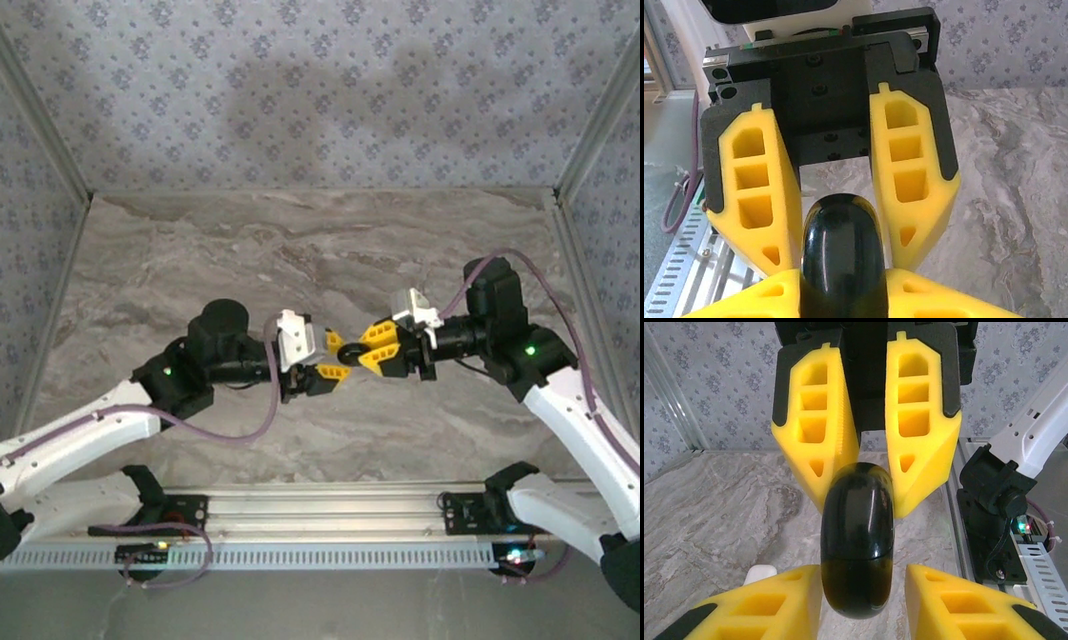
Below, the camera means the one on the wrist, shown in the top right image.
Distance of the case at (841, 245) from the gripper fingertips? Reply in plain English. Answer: The gap from the gripper tips to the case at (841, 245) is around 17 millimetres.
